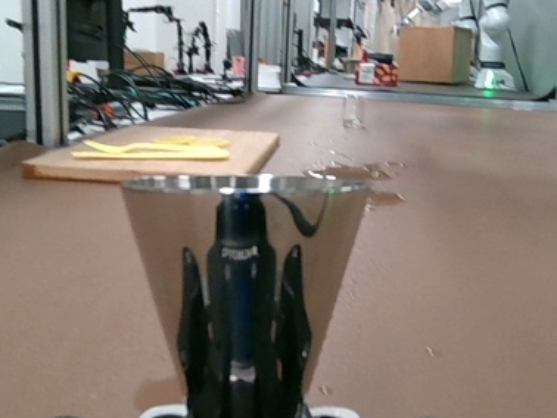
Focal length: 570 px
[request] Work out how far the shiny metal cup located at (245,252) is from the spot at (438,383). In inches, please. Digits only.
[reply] 7.6
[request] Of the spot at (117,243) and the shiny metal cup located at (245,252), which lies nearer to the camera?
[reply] shiny metal cup located at (245,252)
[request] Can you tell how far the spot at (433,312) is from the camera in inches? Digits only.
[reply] 13.2
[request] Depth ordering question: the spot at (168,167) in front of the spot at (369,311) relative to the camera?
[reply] No.
